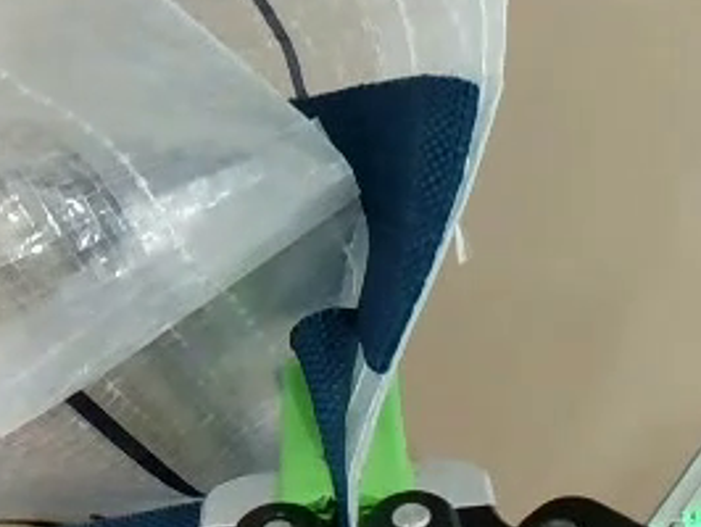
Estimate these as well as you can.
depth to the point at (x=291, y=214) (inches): 6
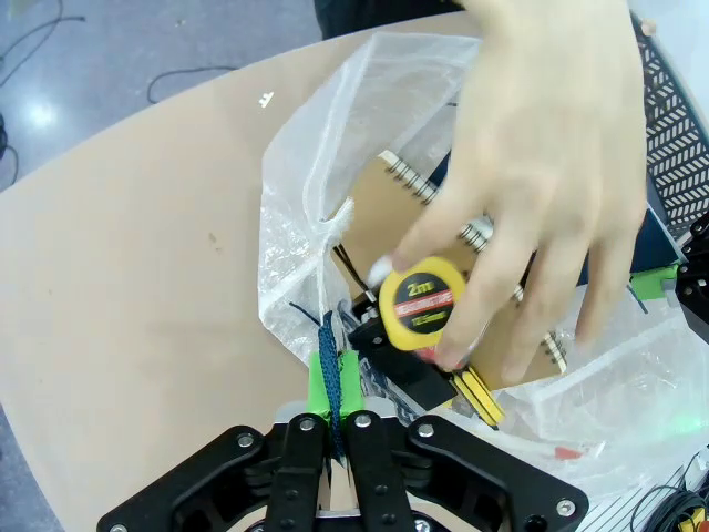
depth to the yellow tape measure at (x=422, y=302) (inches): 9
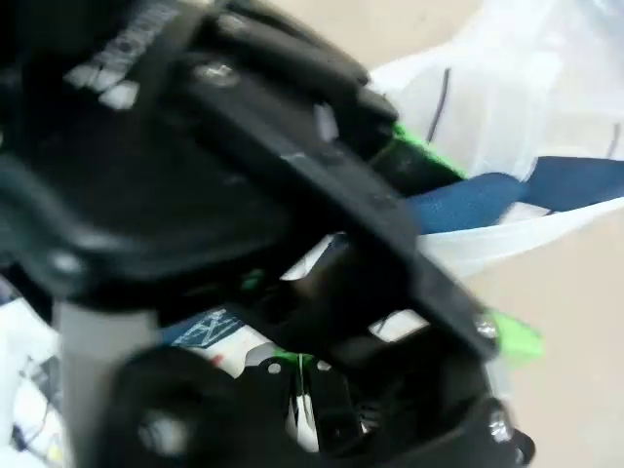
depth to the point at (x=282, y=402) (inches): 4
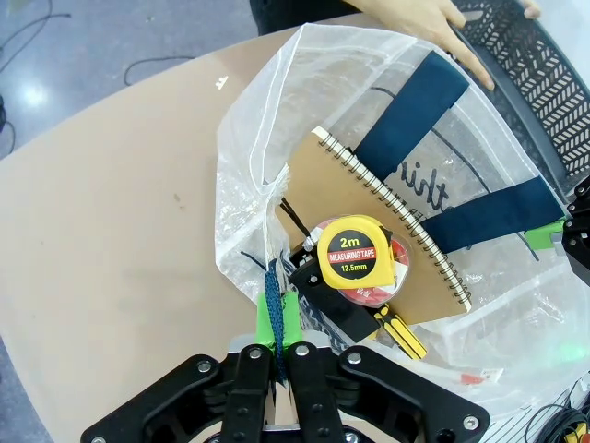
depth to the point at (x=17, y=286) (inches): 13
